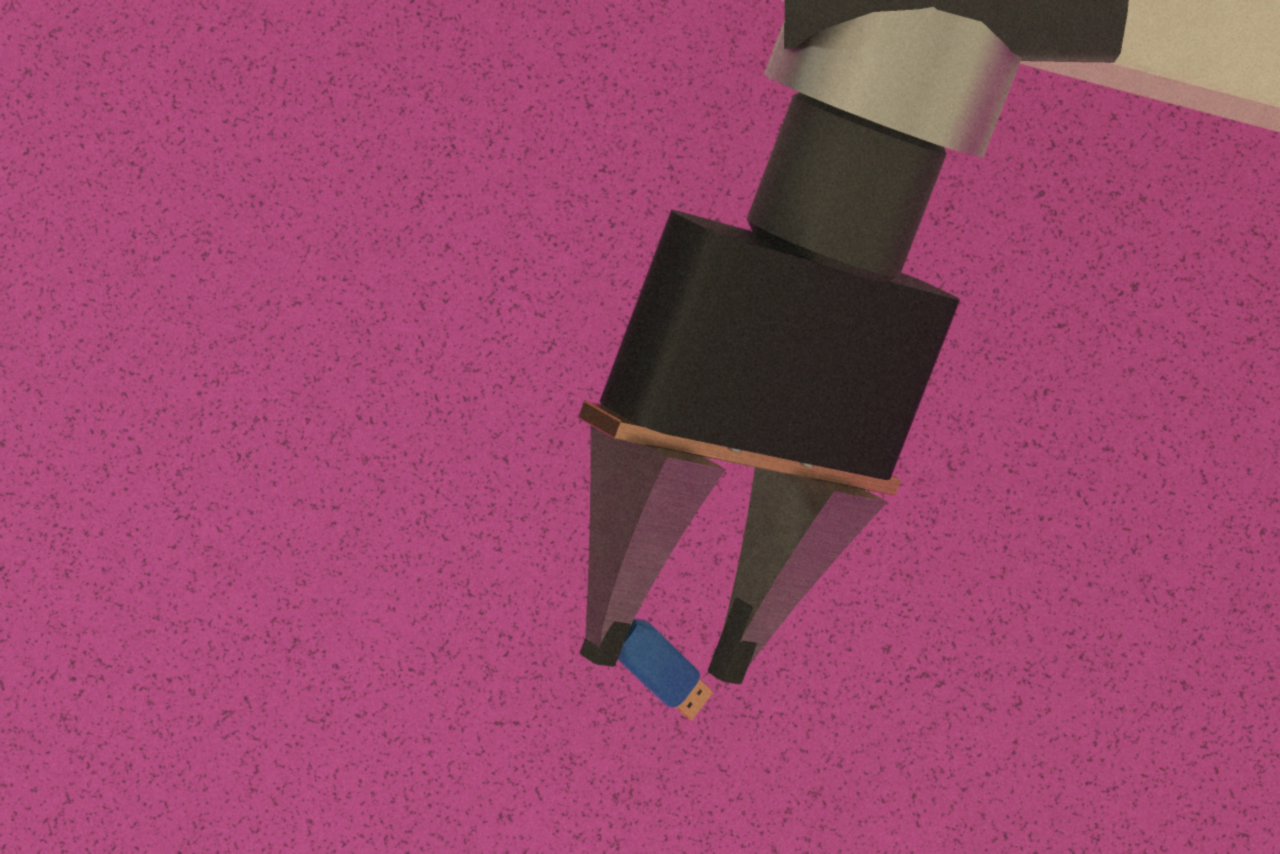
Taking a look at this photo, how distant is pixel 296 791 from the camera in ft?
6.97

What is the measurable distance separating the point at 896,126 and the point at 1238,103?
0.35 m

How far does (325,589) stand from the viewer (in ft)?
7.07

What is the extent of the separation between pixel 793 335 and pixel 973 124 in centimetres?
8.6

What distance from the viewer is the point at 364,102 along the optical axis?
87.92 inches

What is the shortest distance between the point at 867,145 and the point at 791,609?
0.542ft

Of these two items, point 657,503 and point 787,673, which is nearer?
point 657,503

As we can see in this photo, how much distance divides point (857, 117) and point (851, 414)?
10.2cm

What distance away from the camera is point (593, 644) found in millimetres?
1099

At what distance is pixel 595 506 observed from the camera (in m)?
1.09

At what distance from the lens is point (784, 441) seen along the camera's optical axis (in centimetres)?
110.0

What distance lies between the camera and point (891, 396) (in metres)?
1.12

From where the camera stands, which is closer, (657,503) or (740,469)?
(657,503)

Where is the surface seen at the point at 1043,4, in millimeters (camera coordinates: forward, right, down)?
(1051, 122, -128)

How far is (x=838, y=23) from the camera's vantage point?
41.81 inches

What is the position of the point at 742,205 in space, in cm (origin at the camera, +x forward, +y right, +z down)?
(220.7, 6.5, -14.1)

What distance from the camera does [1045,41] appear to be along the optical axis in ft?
3.50

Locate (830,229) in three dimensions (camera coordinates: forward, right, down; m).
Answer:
(1.075, 0.059, -0.061)

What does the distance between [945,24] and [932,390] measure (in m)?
1.12

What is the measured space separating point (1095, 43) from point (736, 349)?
0.475ft

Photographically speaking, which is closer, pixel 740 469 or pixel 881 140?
pixel 881 140
